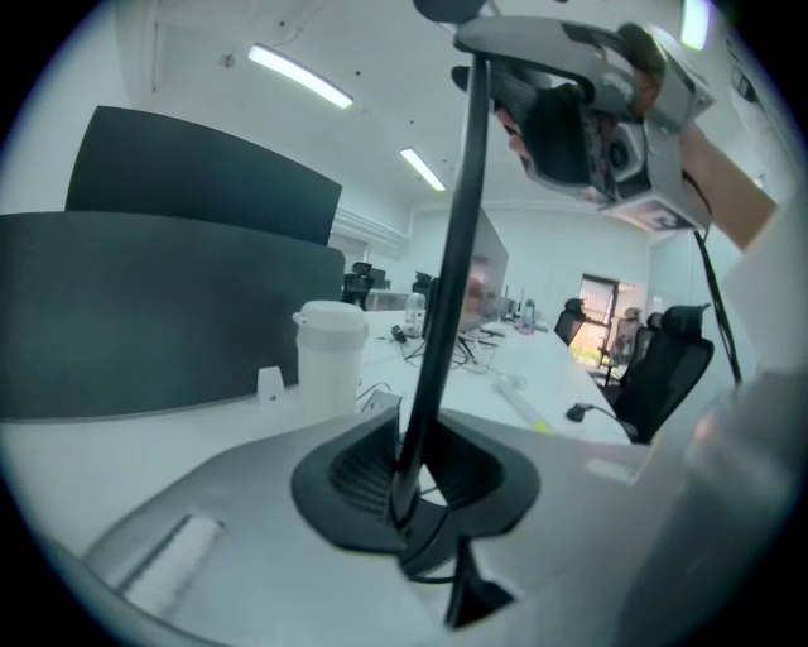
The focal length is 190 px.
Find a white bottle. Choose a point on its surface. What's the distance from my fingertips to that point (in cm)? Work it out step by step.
Where the fingertips would meet: at (418, 406), depth ≈ 11.0 cm
White bottle: at (332, 354), depth ≈ 19.1 cm
Forward = object depth - fingertip depth = 19.1 - 11.0 = 8.1 cm
Right of the fingertips ≈ -8.4 cm
Down from the fingertips ≈ -1.6 cm
Distance = sqrt(forward^2 + right^2 + down^2) = sqrt(8.1^2 + (-8.4)^2 + (-1.6)^2) = 11.8 cm
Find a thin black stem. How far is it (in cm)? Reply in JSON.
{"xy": [442, 292], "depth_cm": 6.9}
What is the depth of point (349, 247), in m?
3.91
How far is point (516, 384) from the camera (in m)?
0.39
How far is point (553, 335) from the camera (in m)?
1.50
